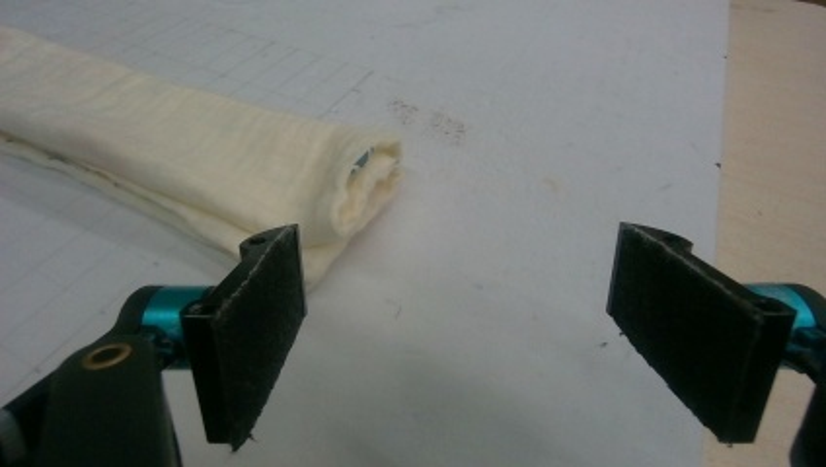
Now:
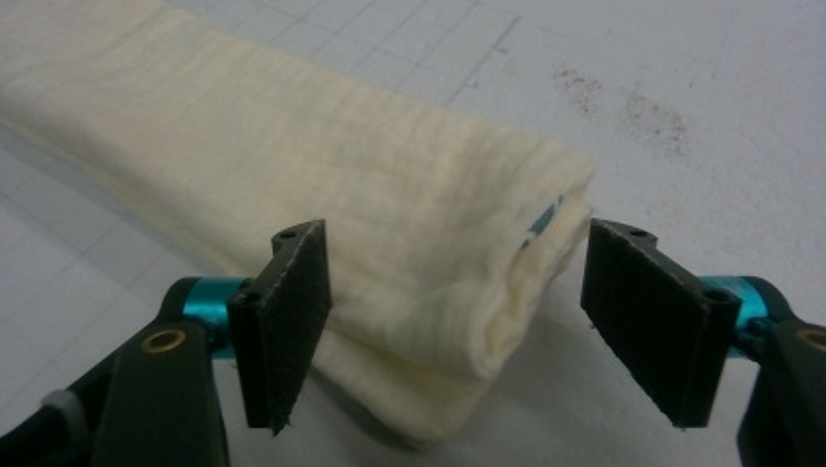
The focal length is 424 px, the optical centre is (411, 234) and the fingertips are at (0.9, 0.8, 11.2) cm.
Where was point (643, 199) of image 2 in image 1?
[429, 168]
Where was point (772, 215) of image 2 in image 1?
[505, 174]
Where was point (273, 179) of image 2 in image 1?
[209, 164]
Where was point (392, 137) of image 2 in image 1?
[285, 136]
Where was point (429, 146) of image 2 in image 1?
[307, 139]
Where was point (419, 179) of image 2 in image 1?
[302, 157]
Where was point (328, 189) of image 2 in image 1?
[244, 166]
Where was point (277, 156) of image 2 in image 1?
[212, 151]
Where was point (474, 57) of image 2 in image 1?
[337, 95]
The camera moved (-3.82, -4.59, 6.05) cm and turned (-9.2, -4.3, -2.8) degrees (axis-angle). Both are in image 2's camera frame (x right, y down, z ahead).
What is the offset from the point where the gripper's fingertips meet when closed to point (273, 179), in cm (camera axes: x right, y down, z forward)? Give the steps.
Same point in image 1: (209, 164)
Lens distortion: small
With the camera's turn undone = (209, 164) rotated by (9.2, 4.3, 2.8) degrees = (245, 86)
Shift in y = 86 - 179 = -93 px
Pixels from centre = 86 - 234 = -148 px
Depth = (focal length * move down - pixels from centre * move ahead) / shift = (424 * (-4.59) - (-148) * 6.05) / (-93) = (-1946.16 - (-895.4)) / (-93) = -1050.76 / (-93) = 11.3 cm
Right of the camera = (x - centre x) * depth / focal length = (273 - 411) * 11.3 / 424 = -3.7 cm
Down from the camera = (y - centre y) * depth / focal length = (179 - 234) * 11.3 / 424 = -1.5 cm
From the fingertips = (right, down, depth) - fingertips = (-3.7, -1.5, 11.3) - (0.9, 0.8, 11.2) = (-4.6, -2.3, 0.1) cm
Between the fingers? no
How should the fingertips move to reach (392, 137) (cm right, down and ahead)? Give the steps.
Same point in image 1: (285, 136)
Lens distortion: small
With the camera's turn undone = (285, 136) rotated by (9.2, 4.3, 2.8) degrees = (320, 58)
Shift in y = 58 - 137 = -79 px
Pixels from centre = 58 - 234 = -176 px
Depth = (focal length * move down - pixels from centre * move ahead) / shift = (424 * (-4.59) - (-176) * 6.05) / (-79) = (-1946.16 - (-1064.8)) / (-79) = -881.36 / (-79) = 11.2 cm
Right of the camera = (x - centre x) * depth / focal length = (392 - 411) * 11.2 / 424 = -0.5 cm
Down from the camera = (y - centre y) * depth / focal length = (137 - 234) * 11.2 / 424 = -2.6 cm
From the fingertips = (right, down, depth) - fingertips = (-0.5, -2.6, 11.2) - (0.9, 0.8, 11.2) = (-1.4, -3.4, 0.0) cm
Between the fingers? no
